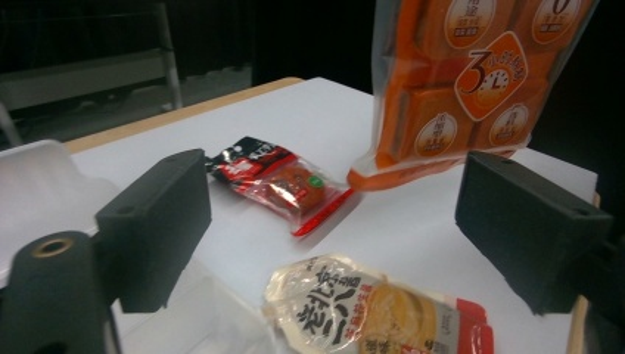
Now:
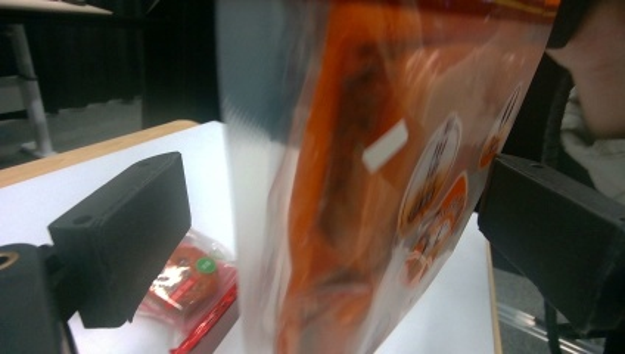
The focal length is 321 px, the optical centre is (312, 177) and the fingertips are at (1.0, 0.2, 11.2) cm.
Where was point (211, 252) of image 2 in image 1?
[319, 174]
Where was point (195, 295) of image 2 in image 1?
[307, 201]
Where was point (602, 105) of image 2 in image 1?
out of view
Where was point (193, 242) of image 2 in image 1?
[305, 166]
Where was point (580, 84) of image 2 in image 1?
out of view
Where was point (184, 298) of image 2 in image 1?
[300, 201]
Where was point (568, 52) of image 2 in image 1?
out of view
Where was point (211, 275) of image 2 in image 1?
[319, 189]
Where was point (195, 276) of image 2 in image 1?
[307, 188]
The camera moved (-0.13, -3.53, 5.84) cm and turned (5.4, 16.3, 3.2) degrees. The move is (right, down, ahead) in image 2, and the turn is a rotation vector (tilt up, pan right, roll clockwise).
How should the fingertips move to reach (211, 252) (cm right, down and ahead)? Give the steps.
Match in image 1: (319, 174)
Lens distortion: small
Without the rotation = (319, 174) rotated by (-5.4, -16.3, -3.2) degrees = (226, 207)
Shift in y = 207 - 252 = -45 px
Pixels from centre = 207 - 177 = 30 px
Depth = (focal length * move down - pixels from centre * move ahead) / shift = (321 * (-3.53) - 30 * 5.84) / (-45) = (-1133.13 - 175.2) / (-45) = -1308.33 / (-45) = 29.1 cm
Right of the camera = (x - centre x) * depth / focal length = (211 - 312) * 29.1 / 321 = -9.2 cm
Down from the camera = (y - centre y) * depth / focal length = (252 - 177) * 29.1 / 321 = 6.8 cm
Offset = (right, down, depth) - fingertips = (-9.2, 6.8, 29.1) - (1.0, 0.2, 11.2) = (-10.2, 6.6, 17.9) cm
Would closing now pinch that exact spot? no
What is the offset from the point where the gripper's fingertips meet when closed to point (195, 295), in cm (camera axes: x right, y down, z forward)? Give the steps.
Match in image 1: (307, 201)
Lens distortion: small
Without the rotation = (307, 201) rotated by (-5.4, -16.3, -3.2) degrees = (214, 237)
Shift in y = 237 - 295 = -58 px
Pixels from centre = 237 - 177 = 60 px
Depth = (focal length * move down - pixels from centre * move ahead) / shift = (321 * (-3.53) - 60 * 5.84) / (-58) = (-1133.13 - 350.4) / (-58) = -1483.53 / (-58) = 25.6 cm
Right of the camera: about -9.4 cm
Down from the camera: about 9.5 cm
Offset = (right, down, depth) - fingertips = (-9.4, 9.5, 25.6) - (1.0, 0.2, 11.2) = (-10.4, 9.3, 14.4) cm
Would closing now pinch that exact spot? no
